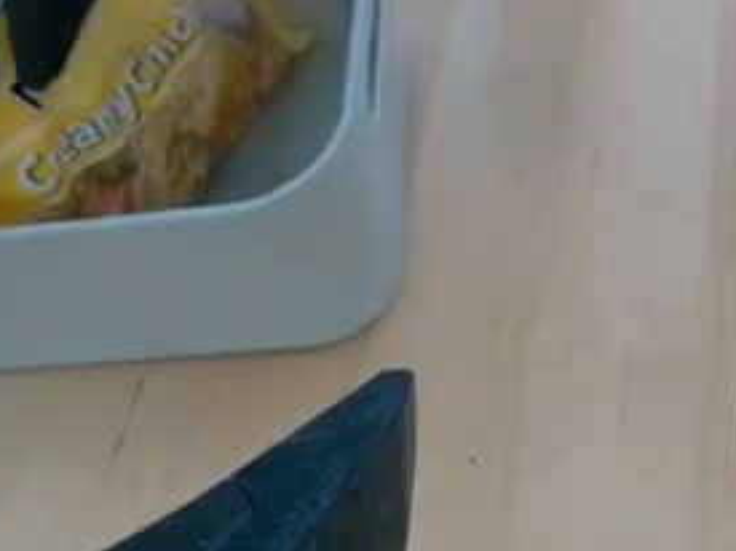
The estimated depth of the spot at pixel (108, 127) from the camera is 23 cm.
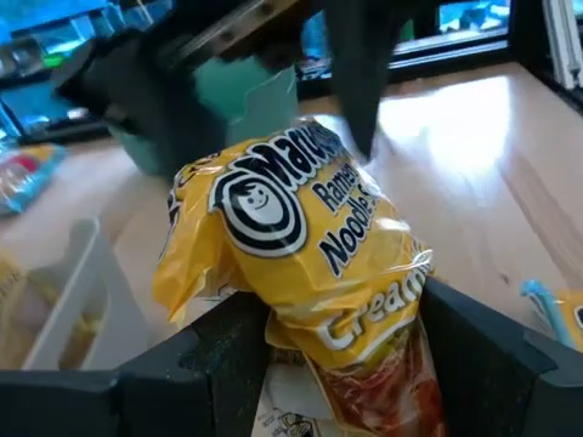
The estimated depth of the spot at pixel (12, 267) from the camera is 22 cm.
